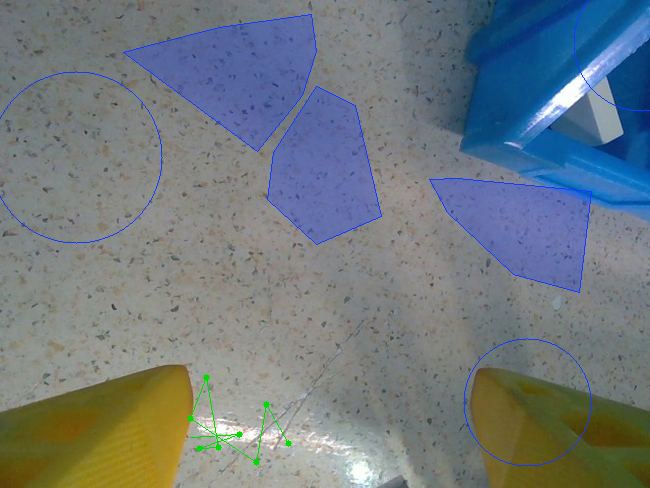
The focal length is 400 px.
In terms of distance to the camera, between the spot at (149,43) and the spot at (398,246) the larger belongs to the spot at (398,246).
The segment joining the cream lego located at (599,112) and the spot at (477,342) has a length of 15 cm.
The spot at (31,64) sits 18 cm from the camera.
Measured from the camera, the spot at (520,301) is 26 cm away.
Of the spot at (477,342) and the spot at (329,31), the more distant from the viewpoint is the spot at (477,342).
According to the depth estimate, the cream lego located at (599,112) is 22 cm from the camera.
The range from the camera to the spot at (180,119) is 19 cm.
